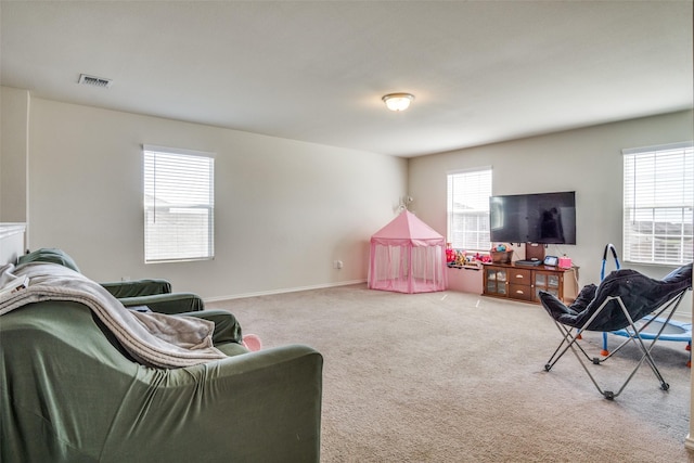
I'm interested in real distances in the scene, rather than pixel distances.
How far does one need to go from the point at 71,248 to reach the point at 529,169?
6.22 m

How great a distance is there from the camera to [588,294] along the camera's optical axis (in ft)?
9.70

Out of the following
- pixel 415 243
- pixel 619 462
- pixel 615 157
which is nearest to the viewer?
pixel 619 462

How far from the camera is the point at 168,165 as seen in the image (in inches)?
187

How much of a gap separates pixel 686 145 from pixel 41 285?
19.1 feet

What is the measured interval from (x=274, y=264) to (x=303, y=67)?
10.7ft

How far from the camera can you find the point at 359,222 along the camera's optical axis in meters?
6.73

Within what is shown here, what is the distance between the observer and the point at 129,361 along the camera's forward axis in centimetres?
112

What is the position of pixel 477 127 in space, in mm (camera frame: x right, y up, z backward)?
(1799, 1433, -5031)

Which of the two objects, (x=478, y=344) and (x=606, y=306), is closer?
(x=606, y=306)

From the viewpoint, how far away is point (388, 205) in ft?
23.6

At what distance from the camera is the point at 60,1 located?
7.26 feet

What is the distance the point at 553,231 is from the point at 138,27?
5198 mm

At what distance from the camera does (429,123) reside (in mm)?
4828

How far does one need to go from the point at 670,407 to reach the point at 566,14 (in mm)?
2509

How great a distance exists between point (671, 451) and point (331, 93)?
3.61 m

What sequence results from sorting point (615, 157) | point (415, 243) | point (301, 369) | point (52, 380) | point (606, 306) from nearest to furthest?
1. point (52, 380)
2. point (301, 369)
3. point (606, 306)
4. point (615, 157)
5. point (415, 243)

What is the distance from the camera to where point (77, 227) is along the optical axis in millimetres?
4172

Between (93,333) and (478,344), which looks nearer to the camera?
(93,333)

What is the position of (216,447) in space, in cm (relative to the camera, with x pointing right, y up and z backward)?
(-41, -67, -114)

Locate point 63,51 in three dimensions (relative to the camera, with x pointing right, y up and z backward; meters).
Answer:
(-2.20, 1.40, -2.83)

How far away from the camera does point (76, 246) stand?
4.18 meters

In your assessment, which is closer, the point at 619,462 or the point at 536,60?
the point at 619,462
